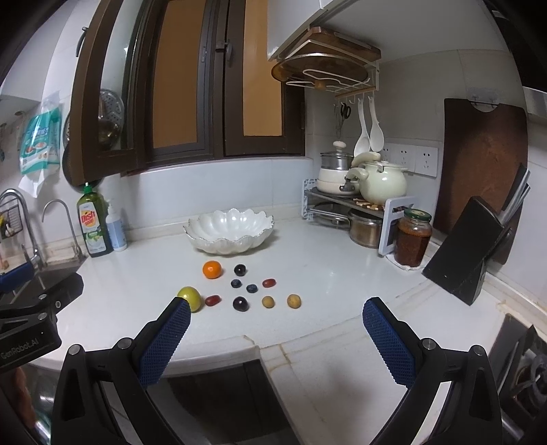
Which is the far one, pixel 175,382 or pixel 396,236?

pixel 396,236

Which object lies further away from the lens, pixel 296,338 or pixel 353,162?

pixel 353,162

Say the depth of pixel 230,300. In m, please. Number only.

0.40

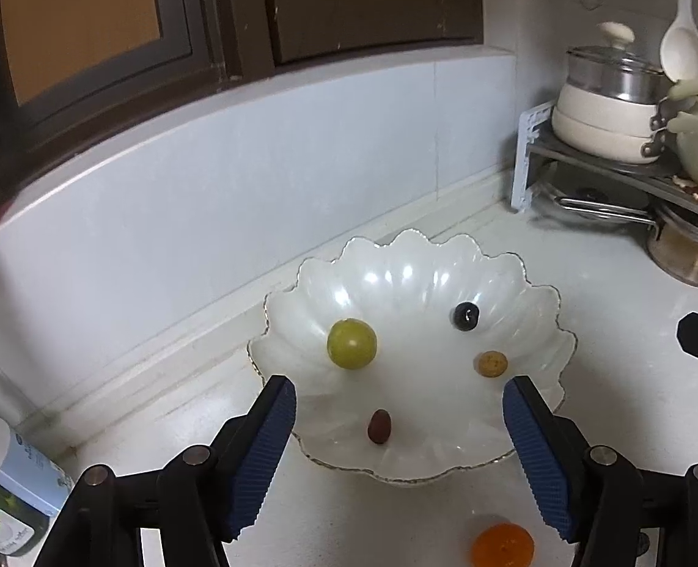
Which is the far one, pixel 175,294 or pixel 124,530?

pixel 175,294

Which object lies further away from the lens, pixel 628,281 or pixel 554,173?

pixel 554,173

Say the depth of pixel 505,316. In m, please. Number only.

0.35

